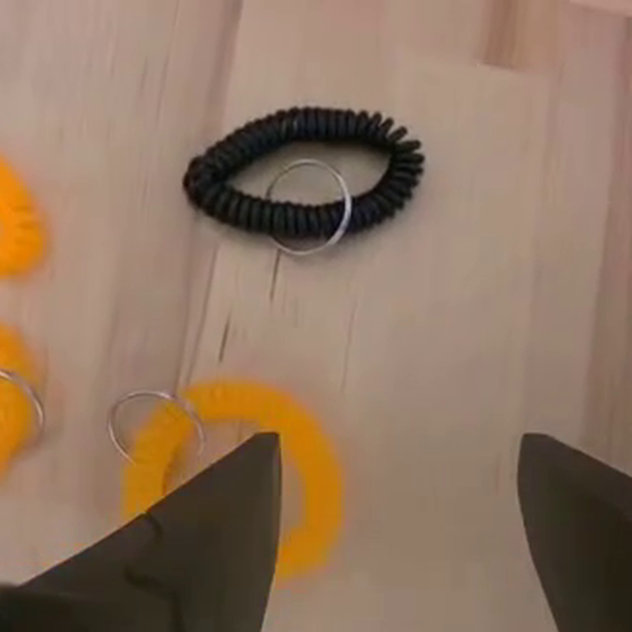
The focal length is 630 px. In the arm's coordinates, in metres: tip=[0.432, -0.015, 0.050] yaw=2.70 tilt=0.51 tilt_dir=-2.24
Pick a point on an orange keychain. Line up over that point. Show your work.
Orange keychain: at (311, 474)
Where the gripper would land: (358, 453)
Gap right in the image ~ -0.012 m
Gap up in the image ~ -0.005 m
Image right, in the arm's axes = (cos(yaw), sin(yaw)) = (cos(2.70), sin(2.70)) = (-0.904, 0.427)
Image up, in the arm's axes = (-sin(yaw), cos(yaw)) = (-0.427, -0.904)
Move = gap right * image right + gap up * image up = -0.012 * (-0.904, 0.427) + (-0.005) * (-0.427, -0.904) = (0.013, -0.001) m
Goal = tip + move = (0.432, -0.015) + (0.013, -0.001) = (0.445, -0.016) m
Distance to move = sqrt(0.013**2 + (-0.001)**2) = 0.013 m
Lined up before moving (within 0.02 m)? 0.013 < 0.02, so yes
